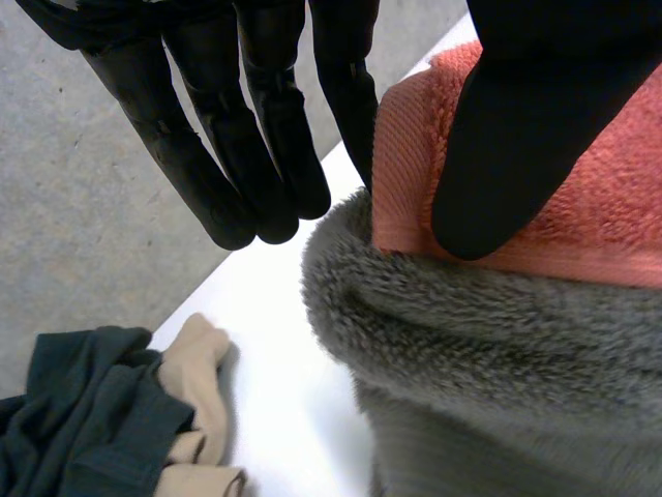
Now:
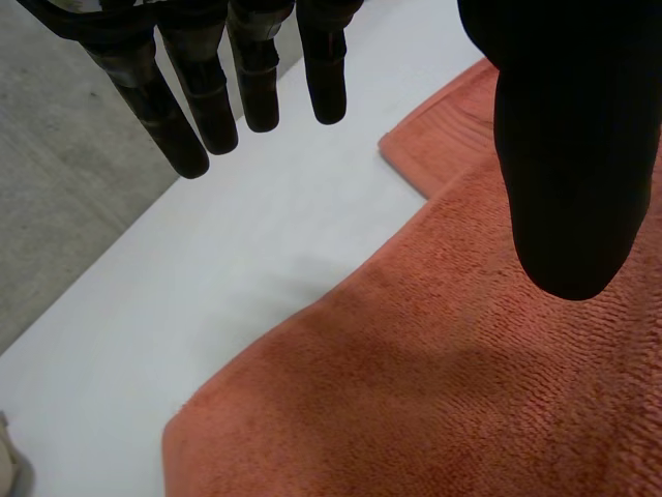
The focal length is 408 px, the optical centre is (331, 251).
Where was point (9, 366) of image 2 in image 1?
[207, 291]
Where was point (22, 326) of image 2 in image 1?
[212, 266]
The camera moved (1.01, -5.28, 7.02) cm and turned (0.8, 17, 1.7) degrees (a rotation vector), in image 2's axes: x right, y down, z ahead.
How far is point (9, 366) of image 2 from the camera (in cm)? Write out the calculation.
In image 1: (207, 291)
Lens distortion: small
With the camera's turn undone = (207, 291) rotated by (-0.8, -17, -1.7) degrees = (58, 310)
Parallax in y = 310 − 366 = -56 px
Pixels from centre = 310 − 251 = 59 px
Depth = (focal length × move down − pixels from centre × move ahead) ÷ parallax = (408 × (-5.28) − 59 × 7.02) ÷ (-56) = (-2154.24 − 414.18) ÷ (-56) = -2568.42 ÷ (-56) = 45.9 cm
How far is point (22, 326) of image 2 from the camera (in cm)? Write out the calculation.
In image 1: (212, 266)
Lens distortion: small
With the camera's turn undone = (212, 266) rotated by (-0.8, -17, -1.7) degrees = (64, 280)
Parallax in y = 280 − 326 = -46 px
Pixels from centre = 280 − 251 = 29 px
Depth = (focal length × move down − pixels from centre × move ahead) ÷ parallax = (408 × (-5.28) − 29 × 7.02) ÷ (-46) = (-2154.24 − 203.58) ÷ (-46) = -2357.82 ÷ (-46) = 51.3 cm
